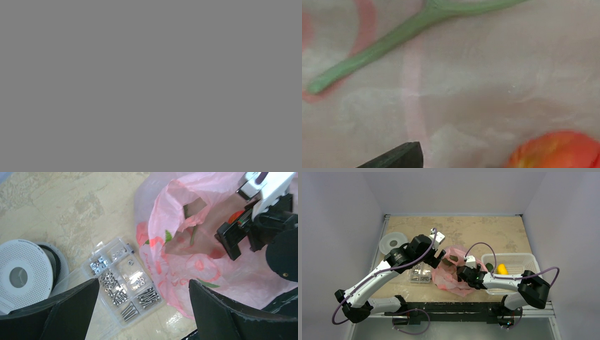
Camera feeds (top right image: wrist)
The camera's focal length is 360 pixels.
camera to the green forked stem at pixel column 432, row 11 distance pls Maybe 7.0 in.
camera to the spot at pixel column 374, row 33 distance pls Maybe 7.2 in.
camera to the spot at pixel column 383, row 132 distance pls Maybe 7.2 in.
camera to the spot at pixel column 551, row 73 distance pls Maybe 6.6 in.
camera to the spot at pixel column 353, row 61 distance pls Maybe 7.3 in.
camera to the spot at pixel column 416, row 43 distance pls Maybe 7.1 in.
